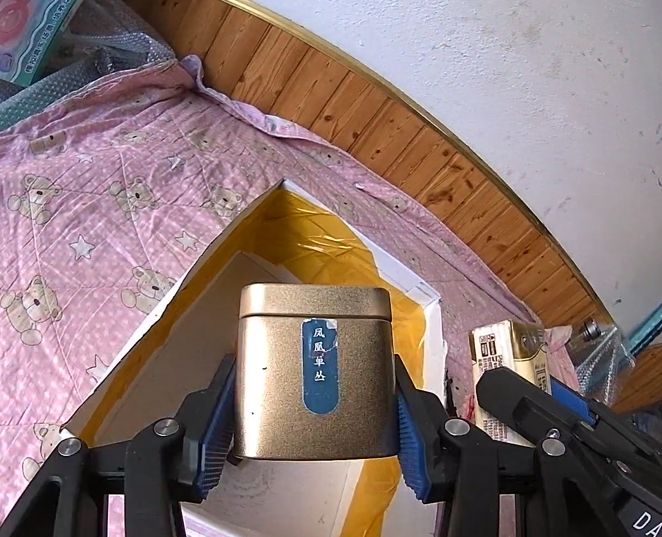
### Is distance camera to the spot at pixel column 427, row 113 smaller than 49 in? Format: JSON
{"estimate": true}

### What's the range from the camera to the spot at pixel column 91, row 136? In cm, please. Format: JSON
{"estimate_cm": 36.9}

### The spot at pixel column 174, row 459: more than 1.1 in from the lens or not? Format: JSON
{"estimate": true}

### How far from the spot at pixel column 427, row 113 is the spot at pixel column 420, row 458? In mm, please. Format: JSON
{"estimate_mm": 683}

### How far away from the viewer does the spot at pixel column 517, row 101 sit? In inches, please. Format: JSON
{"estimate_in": 22.5}

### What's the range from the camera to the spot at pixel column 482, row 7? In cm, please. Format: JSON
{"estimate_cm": 46.2}

